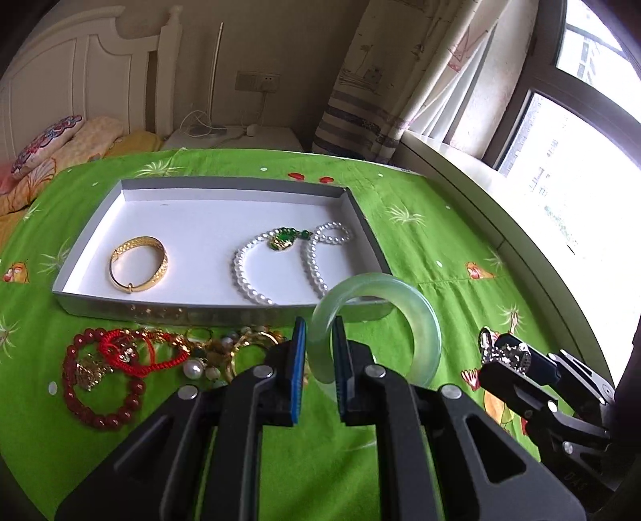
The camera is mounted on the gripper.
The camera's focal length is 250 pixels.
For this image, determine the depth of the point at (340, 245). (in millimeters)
The point at (340, 245) sits about 262 mm away.
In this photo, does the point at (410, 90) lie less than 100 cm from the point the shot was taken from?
yes
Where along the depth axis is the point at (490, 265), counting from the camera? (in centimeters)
Roughly 32.3 cm.
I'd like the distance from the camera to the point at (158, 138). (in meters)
Approximately 0.710 m.
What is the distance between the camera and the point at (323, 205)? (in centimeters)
The point at (323, 205) sits about 30.6 cm away.
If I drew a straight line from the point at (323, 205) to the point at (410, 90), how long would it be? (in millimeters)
Just about 436 mm.
